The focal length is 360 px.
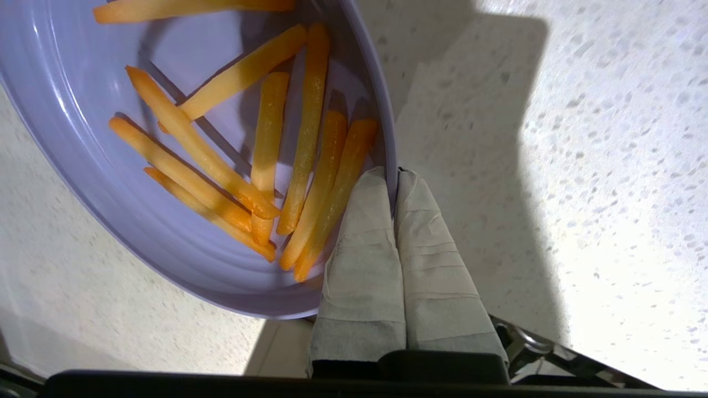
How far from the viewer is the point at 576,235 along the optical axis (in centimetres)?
18.1

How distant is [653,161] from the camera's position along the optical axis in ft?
0.50

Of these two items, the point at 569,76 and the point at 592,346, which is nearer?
the point at 569,76

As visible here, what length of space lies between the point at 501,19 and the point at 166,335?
322mm

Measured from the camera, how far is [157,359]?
12.57 inches

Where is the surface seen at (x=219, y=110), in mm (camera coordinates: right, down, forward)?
(-65, -43, 172)

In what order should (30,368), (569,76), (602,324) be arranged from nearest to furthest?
(569,76) → (602,324) → (30,368)

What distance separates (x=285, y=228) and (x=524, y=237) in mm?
124

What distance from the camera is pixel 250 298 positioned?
0.19 m

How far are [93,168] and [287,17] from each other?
135mm

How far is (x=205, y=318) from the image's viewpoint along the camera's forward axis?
0.27 meters

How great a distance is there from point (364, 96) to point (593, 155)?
0.11m

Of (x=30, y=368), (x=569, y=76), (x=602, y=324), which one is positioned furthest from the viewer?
(x=30, y=368)

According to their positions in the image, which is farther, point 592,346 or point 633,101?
point 592,346

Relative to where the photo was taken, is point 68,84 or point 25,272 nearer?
point 68,84

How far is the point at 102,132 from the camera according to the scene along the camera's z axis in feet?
0.62

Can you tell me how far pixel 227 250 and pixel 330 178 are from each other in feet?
0.29

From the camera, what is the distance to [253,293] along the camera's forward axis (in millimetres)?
197

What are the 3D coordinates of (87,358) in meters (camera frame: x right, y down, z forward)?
(-0.254, 0.153, 0.340)

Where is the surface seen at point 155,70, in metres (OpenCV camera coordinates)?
(-0.096, -0.062, 0.173)

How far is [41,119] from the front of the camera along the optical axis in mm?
174

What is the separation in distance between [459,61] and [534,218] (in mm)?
88

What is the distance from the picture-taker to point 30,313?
1.030 feet
